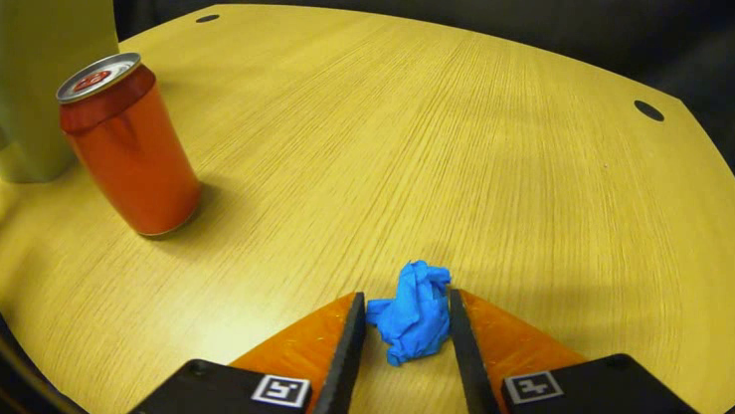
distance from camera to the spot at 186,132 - 27.0 cm
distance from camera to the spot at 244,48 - 40.9 cm
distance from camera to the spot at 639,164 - 25.5 cm
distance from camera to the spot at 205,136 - 26.7 cm
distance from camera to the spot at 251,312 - 16.6 cm
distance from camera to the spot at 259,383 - 7.5 cm
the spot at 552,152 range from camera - 26.2 cm
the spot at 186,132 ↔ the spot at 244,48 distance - 23.1 cm
